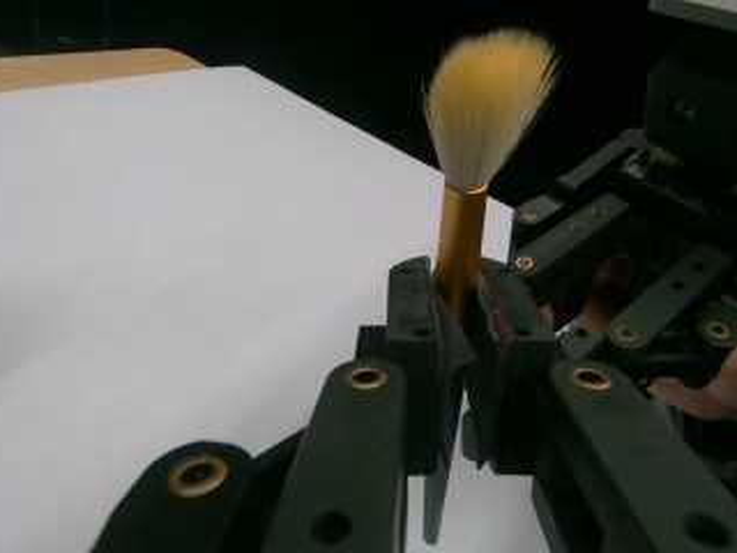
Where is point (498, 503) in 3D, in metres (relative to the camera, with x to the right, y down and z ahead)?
(0.062, 0.109, 0.234)

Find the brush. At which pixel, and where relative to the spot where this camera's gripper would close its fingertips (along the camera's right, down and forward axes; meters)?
(475, 173), offset (0.002, -0.025, -0.024)

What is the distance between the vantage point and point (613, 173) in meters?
0.171

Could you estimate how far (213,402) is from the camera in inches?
9.16

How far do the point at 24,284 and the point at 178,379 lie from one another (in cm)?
9.4

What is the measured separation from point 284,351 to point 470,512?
12.3cm

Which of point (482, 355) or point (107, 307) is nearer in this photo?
point (482, 355)

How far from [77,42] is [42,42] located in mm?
134

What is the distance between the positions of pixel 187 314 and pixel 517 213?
18.5 centimetres

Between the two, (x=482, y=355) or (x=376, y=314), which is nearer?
(x=482, y=355)

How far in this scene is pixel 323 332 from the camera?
11.40 inches

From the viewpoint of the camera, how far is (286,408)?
0.792ft

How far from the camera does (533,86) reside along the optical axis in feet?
0.271

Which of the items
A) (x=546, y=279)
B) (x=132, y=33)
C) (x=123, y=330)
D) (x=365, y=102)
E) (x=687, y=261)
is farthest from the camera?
(x=132, y=33)

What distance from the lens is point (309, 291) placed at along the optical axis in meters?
0.315

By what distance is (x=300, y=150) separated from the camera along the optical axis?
463mm

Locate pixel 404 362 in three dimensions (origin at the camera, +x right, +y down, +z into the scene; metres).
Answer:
(0.006, 0.014, 0.080)

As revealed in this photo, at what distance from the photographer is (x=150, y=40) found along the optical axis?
1.211 meters
